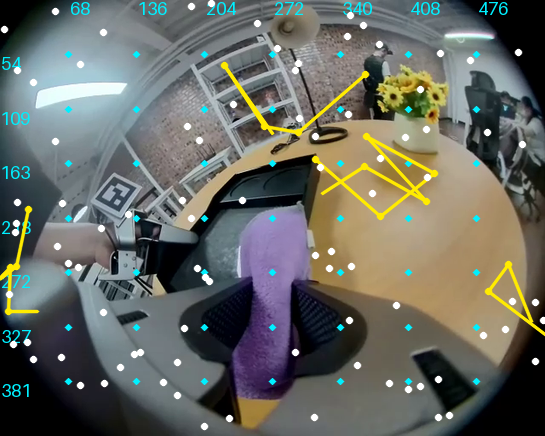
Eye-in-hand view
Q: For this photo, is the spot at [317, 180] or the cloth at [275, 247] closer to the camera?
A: cloth at [275, 247]
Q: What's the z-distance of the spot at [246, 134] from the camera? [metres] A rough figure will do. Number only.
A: 2.0
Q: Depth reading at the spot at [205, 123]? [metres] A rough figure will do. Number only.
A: 1.8
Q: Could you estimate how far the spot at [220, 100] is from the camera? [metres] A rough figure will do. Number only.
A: 1.4
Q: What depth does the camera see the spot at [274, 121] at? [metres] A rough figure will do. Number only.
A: 1.9
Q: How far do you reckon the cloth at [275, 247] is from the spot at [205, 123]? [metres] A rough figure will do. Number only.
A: 2.7
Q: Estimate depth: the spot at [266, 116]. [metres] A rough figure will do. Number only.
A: 1.8
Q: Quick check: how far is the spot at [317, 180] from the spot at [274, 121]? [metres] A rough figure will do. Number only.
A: 2.3
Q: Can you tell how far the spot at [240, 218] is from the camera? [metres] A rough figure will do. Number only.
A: 0.2
